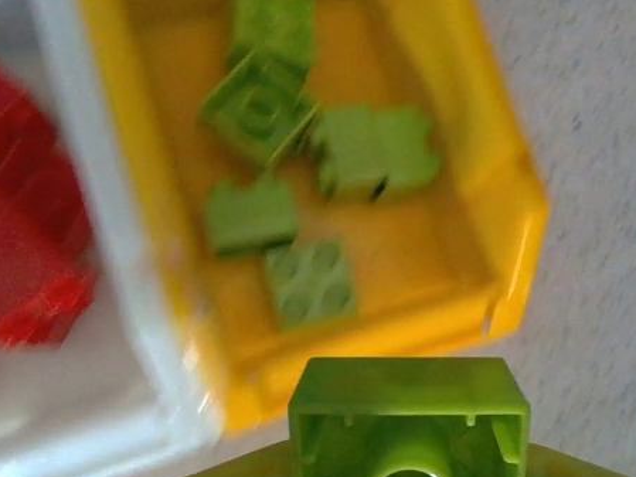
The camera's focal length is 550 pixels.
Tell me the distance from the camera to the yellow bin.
Somewhere near 0.249 m.
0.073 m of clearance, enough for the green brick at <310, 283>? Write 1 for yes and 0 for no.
1
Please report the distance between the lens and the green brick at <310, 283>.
I'd estimate 0.212 m.
